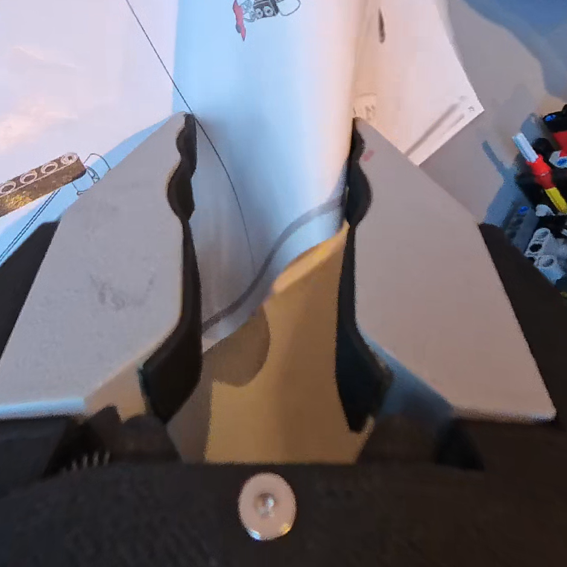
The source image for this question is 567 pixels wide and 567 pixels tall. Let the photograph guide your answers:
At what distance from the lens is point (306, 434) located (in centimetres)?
18.2

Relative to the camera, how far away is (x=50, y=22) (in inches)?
4.77

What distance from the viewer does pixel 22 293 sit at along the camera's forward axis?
80mm

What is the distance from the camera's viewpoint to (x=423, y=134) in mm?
202

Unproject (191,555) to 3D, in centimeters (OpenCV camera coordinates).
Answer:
(-0.9, 2.4, 5.4)

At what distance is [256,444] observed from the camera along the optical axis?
0.565ft

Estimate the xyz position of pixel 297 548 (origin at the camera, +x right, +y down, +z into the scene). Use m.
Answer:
(0.001, 0.024, 0.054)

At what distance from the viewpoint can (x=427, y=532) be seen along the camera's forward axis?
0.056 meters

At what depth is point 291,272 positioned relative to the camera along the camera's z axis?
17.2cm

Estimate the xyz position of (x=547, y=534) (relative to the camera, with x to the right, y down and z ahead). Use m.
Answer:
(0.026, 0.023, 0.056)

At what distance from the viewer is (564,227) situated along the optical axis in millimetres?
219

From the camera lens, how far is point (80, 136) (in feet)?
0.424
